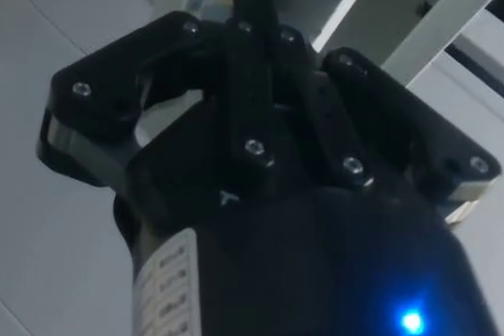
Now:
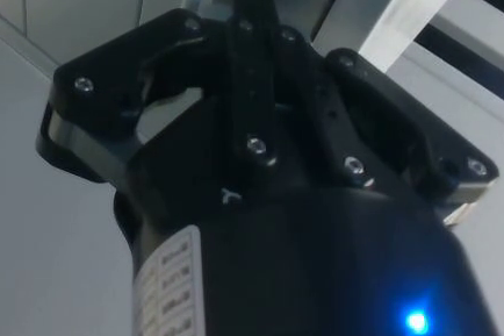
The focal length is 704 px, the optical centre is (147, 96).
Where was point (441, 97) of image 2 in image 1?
[450, 92]
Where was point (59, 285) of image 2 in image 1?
[68, 241]
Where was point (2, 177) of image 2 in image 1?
[20, 133]
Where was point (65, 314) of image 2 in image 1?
[72, 269]
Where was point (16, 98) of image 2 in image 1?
[40, 58]
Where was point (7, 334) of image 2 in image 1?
[14, 283]
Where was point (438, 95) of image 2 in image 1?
[447, 91]
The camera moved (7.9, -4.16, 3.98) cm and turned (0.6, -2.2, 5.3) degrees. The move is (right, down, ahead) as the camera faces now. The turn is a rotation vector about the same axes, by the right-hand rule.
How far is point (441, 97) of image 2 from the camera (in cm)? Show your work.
Same point in image 1: (450, 92)
Lens distortion: small
With the camera's turn undone = (450, 92) rotated by (-0.6, 2.2, -5.3) degrees = (481, 70)
Shift in x = 481 - 441 = 40 px
Pixels from centre = 481 - 147 = 334 px
Depth = (focal length * move right - pixels from centre * move ahead) / shift = (704 * 7.9 - 334 * 3.98) / 40 = (5561.6 - 1329.32) / 40 = 4232.28 / 40 = 105.8 cm
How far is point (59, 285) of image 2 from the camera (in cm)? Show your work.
Same point in image 1: (68, 241)
Lens distortion: small
With the camera's turn undone = (68, 241) rotated by (-0.6, 2.2, -5.3) degrees = (109, 254)
Shift in x = 109 - 59 = 50 px
Pixels from centre = 109 - 147 = -38 px
Depth = (focal length * move right - pixels from centre * move ahead) / shift = (704 * 7.9 - (-38) * 3.98) / 50 = (5561.6 - (-151.24)) / 50 = 5712.84 / 50 = 114.3 cm
